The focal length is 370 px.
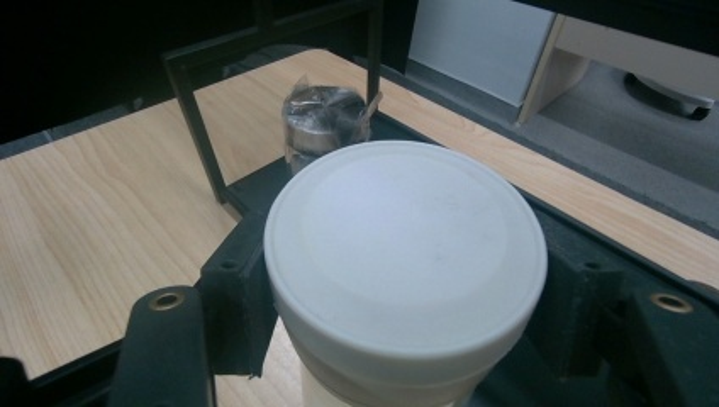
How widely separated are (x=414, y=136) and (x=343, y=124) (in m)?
0.181

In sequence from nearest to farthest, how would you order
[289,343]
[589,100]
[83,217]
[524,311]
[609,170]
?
[524,311], [289,343], [83,217], [609,170], [589,100]

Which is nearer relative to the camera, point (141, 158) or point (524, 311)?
point (524, 311)

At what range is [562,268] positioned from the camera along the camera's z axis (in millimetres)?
72

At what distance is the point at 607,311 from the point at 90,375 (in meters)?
0.093

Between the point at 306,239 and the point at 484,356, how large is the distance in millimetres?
33

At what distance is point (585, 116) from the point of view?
5.469 ft

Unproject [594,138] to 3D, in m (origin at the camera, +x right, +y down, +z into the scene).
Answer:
(0.992, -0.277, 1.547)

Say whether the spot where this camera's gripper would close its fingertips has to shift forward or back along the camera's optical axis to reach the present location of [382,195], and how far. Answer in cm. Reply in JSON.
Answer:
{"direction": "back", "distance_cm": 4.3}

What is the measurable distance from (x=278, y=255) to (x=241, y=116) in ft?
1.419

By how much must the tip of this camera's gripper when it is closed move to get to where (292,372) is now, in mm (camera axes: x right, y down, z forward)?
(-53, 106, 133)

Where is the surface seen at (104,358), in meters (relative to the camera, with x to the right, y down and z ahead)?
(-0.044, 0.026, 0.063)

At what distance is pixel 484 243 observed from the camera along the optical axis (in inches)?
2.45

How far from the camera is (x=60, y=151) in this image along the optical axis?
0.395 meters

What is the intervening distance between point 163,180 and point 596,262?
15.23 inches

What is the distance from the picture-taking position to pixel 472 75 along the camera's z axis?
166.8 centimetres

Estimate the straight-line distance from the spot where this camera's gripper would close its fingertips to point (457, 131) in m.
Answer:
0.359

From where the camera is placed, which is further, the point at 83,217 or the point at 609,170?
the point at 609,170

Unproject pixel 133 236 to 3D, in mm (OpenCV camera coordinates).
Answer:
(-196, 28, 319)

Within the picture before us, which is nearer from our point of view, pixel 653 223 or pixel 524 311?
pixel 524 311

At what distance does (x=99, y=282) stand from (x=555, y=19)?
1.550 meters

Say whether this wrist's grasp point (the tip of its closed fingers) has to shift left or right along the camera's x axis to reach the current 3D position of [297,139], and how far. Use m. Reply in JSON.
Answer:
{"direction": "left", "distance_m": 0.048}

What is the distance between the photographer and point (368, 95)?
15.42 inches

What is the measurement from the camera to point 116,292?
0.919ft

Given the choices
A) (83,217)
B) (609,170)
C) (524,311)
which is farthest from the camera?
(609,170)

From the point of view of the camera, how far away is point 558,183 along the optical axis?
38.0cm

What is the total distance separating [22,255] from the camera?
30.0cm
